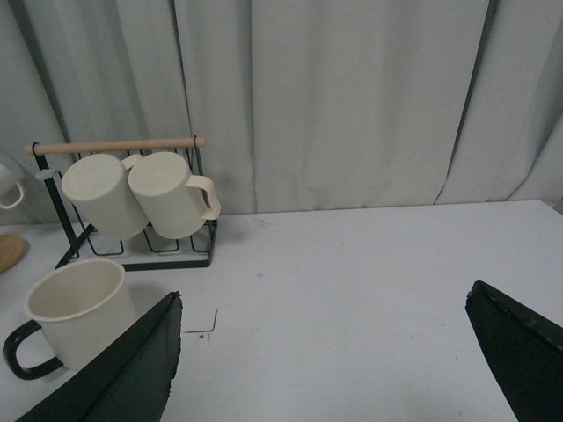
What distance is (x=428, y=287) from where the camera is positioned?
47.8 centimetres

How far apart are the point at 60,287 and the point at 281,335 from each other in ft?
0.83

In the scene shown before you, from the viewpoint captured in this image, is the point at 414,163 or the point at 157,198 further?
the point at 414,163

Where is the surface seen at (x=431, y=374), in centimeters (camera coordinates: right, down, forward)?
(15.6, 16.7, 36.3)

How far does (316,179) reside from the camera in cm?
61.2

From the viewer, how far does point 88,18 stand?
1.423 feet

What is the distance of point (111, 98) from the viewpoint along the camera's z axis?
1.628 feet

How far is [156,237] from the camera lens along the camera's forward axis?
0.55 m

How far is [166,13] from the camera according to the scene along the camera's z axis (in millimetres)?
429

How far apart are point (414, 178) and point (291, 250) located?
0.858ft

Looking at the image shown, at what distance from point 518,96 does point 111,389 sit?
64.2cm

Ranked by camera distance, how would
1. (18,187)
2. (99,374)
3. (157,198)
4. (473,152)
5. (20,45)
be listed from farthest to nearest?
(473,152)
(18,187)
(20,45)
(157,198)
(99,374)

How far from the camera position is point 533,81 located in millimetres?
513

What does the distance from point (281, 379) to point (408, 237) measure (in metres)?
0.33

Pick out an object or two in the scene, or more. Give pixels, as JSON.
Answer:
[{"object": "cup", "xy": [75, 311]}]

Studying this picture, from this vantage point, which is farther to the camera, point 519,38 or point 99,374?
point 519,38

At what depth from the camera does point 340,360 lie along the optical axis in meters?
0.38

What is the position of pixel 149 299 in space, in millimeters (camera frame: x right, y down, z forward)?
(-177, 113, 467)
